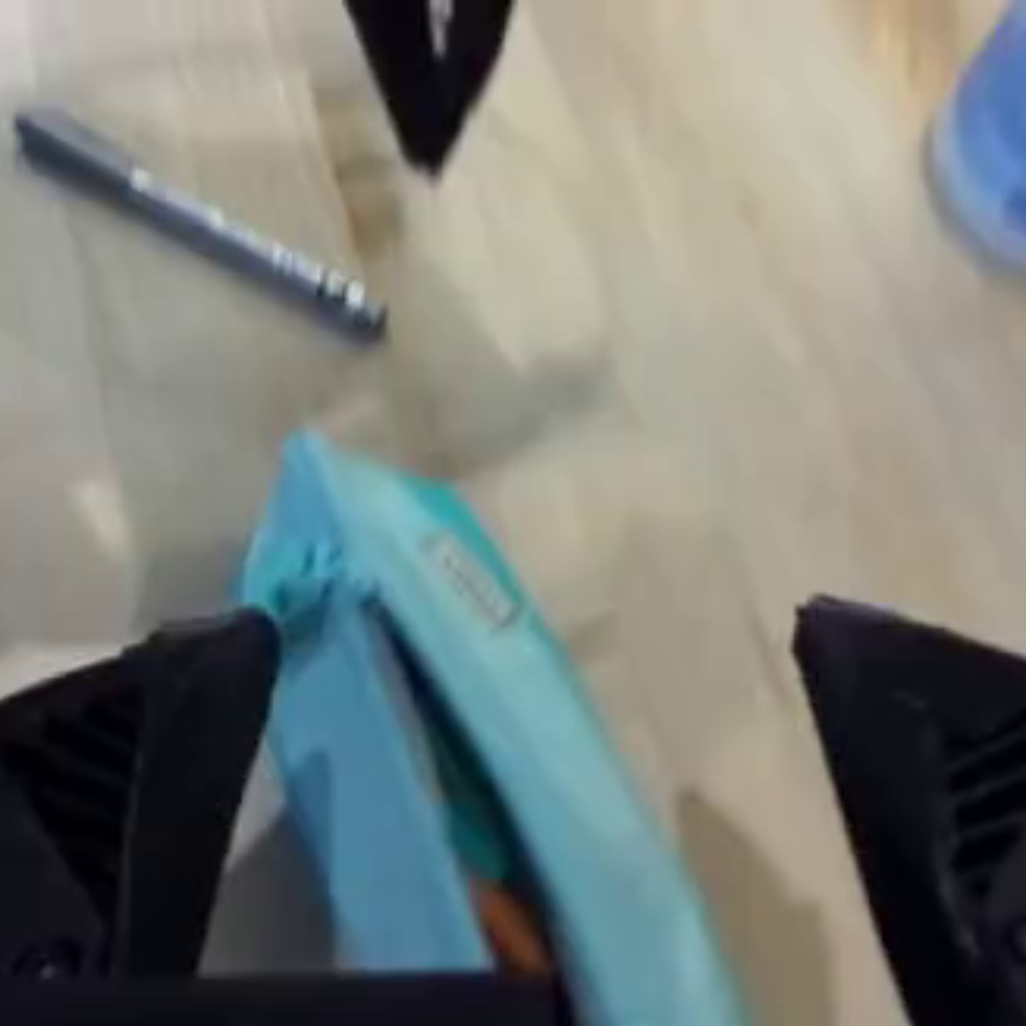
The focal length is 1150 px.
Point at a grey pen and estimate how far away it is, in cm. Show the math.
Pixel: (208, 230)
Edge pixels: (14, 120), (384, 332)
Span in pixels = √((384 - 14)² + (332 - 120)²) = 426 px
True span ≈ 14.8 cm
Distance = focal length × true span / span in pixels = 1150 × 14.8 / 426 = 40.0 cm
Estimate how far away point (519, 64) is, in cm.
43.6
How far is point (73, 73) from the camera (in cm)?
40.7
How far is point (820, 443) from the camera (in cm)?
39.6
